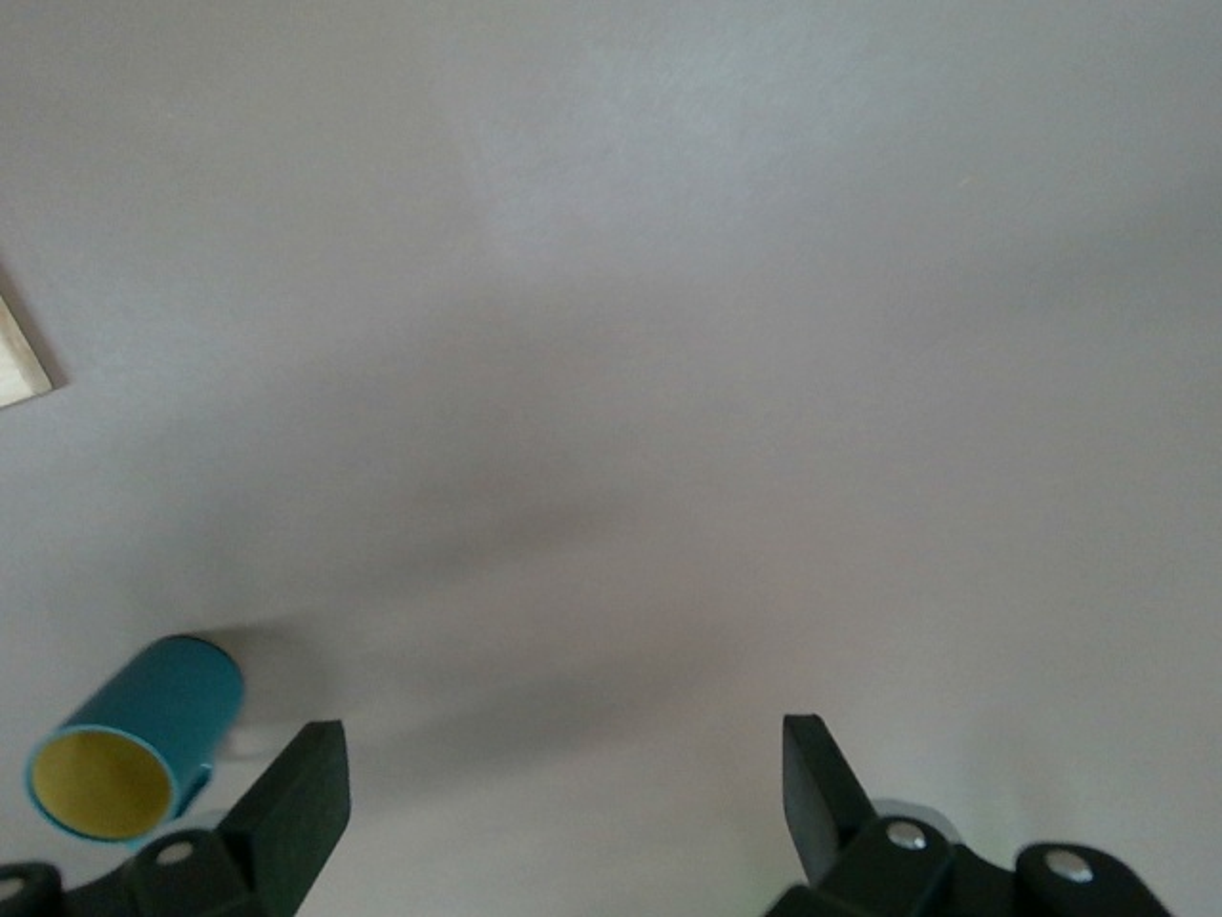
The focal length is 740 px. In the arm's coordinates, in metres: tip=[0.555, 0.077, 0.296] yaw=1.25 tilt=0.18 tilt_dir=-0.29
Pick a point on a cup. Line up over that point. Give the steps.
Cup: pixel (125, 765)
Spot straight below the gripper: (589, 416)
Offset right in the image ≈ -0.291 m
Offset up in the image ≈ -0.202 m
Image right, in the arm's axes = (cos(yaw), sin(yaw)) = (cos(1.25), sin(1.25)) = (0.315, 0.949)
Image up, in the arm's axes = (-sin(yaw), cos(yaw)) = (-0.949, 0.315)
Move = offset right * image right + offset up * image up = -0.291 * (0.315, 0.949) + (-0.202) * (-0.949, 0.315) = (0.100, -0.340) m
Target = tip + move = (0.555, 0.077) + (0.100, -0.340) = (0.655, -0.263) m
Distance to move = sqrt(0.100^2 + (-0.340)^2) = 0.354 m
Lined up to begin with (within 0.02 m)? 0.354 >= 0.02, so no
